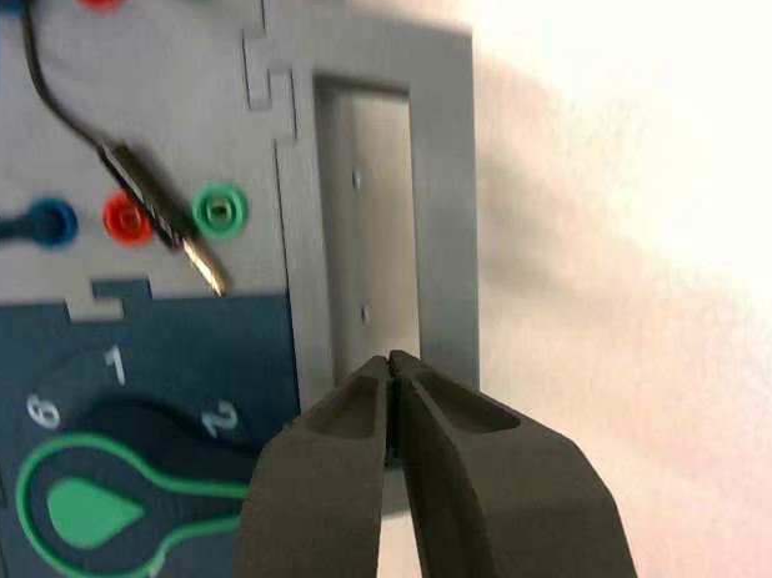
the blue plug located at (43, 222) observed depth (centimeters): 13.7
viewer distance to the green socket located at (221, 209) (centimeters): 13.6
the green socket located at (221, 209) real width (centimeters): 1.4
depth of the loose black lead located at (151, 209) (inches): 5.1
